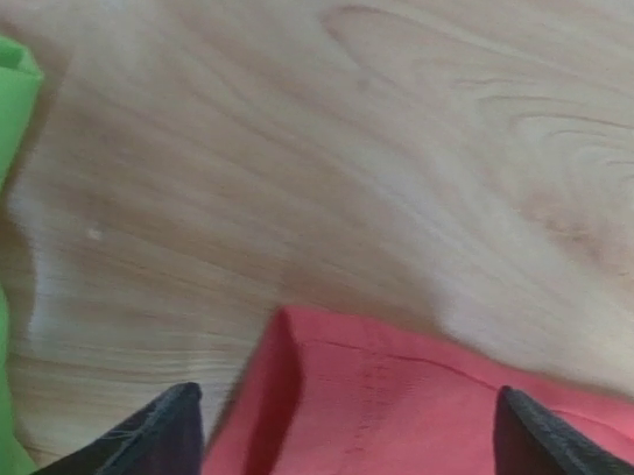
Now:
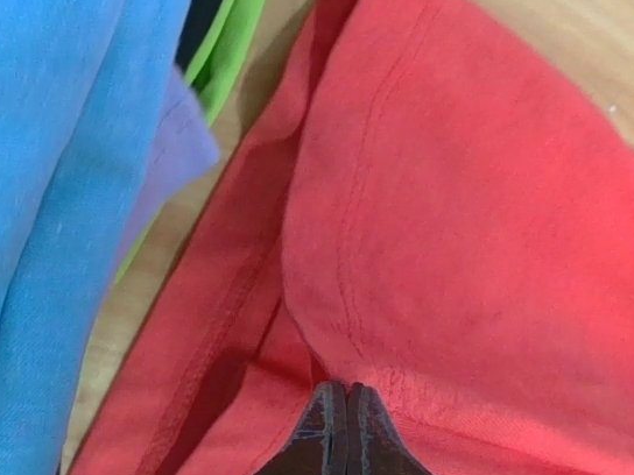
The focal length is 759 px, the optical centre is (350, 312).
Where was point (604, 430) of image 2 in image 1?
out of view
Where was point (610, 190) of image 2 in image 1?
out of view
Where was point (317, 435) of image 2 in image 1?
on the gripper
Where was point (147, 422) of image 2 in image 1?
out of view
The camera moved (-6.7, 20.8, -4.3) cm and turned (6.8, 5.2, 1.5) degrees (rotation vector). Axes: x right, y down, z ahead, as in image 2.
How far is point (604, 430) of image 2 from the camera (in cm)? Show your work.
Same point in image 1: out of view, so can't triangulate
Depth ~ 25.1 cm
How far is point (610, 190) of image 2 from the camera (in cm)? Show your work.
Same point in image 1: out of view, so can't triangulate
Depth ~ 23.6 cm
